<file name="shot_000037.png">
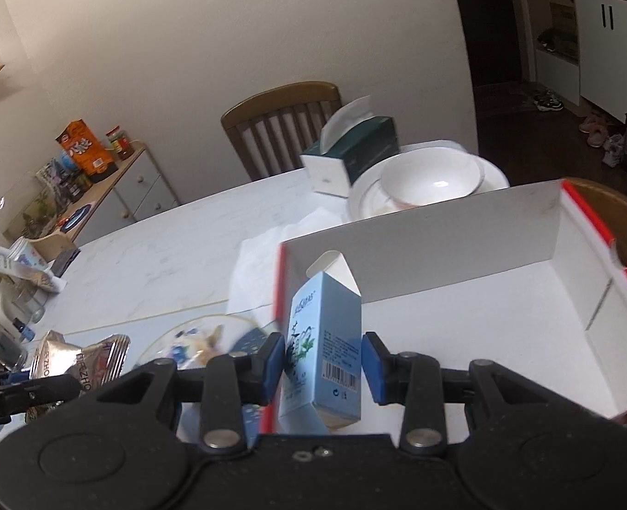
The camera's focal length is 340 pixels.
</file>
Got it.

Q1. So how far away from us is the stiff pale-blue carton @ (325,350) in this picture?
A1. Approximately 5.0 in.

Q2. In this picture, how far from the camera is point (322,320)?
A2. Approximately 5.4 in.

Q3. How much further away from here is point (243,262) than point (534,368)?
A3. Approximately 9.6 in.

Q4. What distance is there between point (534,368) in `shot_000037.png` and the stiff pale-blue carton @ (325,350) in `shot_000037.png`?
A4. Approximately 9.2 in.

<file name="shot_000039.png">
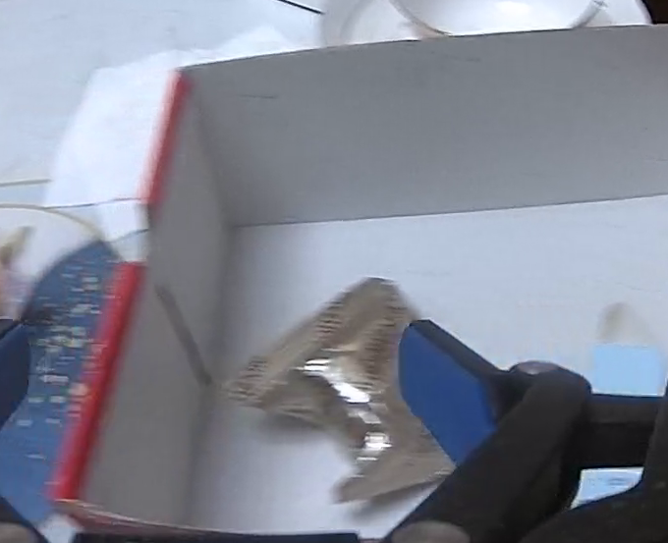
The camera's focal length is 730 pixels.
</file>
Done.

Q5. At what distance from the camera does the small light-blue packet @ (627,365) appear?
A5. Approximately 11.0 in.

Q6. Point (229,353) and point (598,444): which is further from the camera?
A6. Point (229,353).

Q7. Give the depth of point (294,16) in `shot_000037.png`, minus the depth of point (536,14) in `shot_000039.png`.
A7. 21.9 in.

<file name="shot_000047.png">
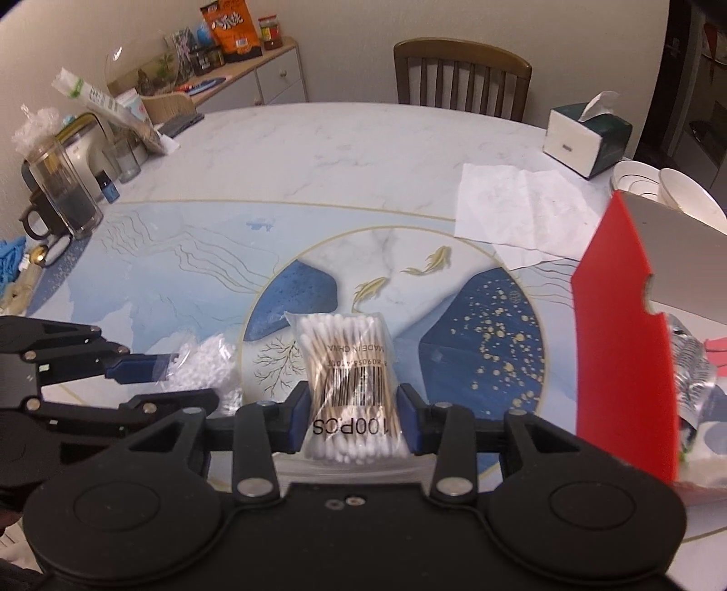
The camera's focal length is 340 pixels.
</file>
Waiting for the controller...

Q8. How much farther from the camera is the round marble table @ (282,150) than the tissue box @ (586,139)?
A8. Approximately 4.9 in.

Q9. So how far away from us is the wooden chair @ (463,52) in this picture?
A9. Approximately 31.3 in.

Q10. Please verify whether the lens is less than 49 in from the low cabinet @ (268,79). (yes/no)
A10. Yes.

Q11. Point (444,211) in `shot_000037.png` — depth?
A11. Approximately 11.2 in.

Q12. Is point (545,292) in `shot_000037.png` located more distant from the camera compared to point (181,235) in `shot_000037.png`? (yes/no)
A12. No.

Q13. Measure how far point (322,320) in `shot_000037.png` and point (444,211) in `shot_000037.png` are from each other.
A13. Approximately 7.7 in.

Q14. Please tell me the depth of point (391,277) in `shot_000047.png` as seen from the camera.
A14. Approximately 11.6 in.

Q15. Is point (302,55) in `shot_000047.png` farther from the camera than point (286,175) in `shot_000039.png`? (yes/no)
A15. Yes.

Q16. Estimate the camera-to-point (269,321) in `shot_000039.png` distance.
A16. Approximately 14.0 in.

